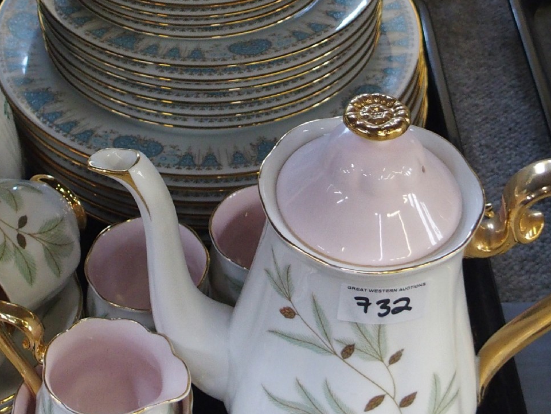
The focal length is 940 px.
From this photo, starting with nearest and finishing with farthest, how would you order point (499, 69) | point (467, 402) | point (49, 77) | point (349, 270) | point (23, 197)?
1. point (349, 270)
2. point (467, 402)
3. point (23, 197)
4. point (49, 77)
5. point (499, 69)

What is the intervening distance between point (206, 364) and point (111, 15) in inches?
10.3

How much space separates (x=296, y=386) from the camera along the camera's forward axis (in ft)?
1.47

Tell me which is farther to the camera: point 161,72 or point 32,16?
point 32,16

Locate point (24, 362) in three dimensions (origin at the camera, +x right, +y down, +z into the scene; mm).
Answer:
(-135, 83, 508)

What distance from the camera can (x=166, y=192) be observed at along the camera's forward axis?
47 cm

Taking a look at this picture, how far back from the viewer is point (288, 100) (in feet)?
2.11

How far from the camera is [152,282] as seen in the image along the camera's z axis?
0.49 m

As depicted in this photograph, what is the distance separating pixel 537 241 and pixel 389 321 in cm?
37

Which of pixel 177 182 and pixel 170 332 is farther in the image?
pixel 177 182

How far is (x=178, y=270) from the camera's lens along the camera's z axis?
49cm

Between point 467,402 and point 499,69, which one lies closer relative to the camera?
point 467,402

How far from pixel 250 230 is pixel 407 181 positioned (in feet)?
0.66

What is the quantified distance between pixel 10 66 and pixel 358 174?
392 millimetres

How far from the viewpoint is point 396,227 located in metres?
0.39

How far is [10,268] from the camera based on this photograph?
1.82 feet

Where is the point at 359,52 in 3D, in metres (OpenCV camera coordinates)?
(0.06, -0.11, 0.68)

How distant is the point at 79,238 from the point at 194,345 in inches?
5.8

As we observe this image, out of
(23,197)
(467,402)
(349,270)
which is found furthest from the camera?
(23,197)

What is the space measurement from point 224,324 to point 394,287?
119 mm

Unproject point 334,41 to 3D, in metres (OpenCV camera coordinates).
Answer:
(0.04, -0.11, 0.64)

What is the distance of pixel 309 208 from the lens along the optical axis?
403 millimetres

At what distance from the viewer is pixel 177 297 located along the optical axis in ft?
1.60
